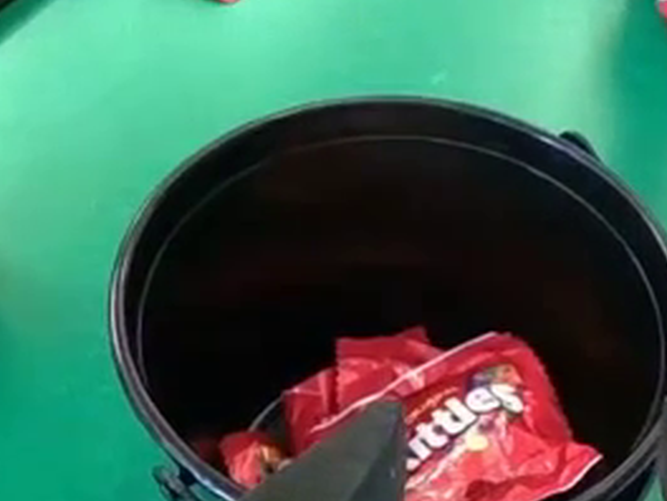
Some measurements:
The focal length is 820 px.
Is the spot at pixel [238, 380] less than 10 centimeters away from where the picture was taken? Answer: nope
what is distance of the black bucket at [400, 317] to the camera
Measure in centimetres. Answer: 29.4 centimeters
What's the range from the camera to the spot at pixel [84, 456] in centimetres? Answer: 30.1 centimeters
For this image, determine the depth of the spot at pixel [612, 244]. Measure in centimetres. Answer: 23.4 centimeters
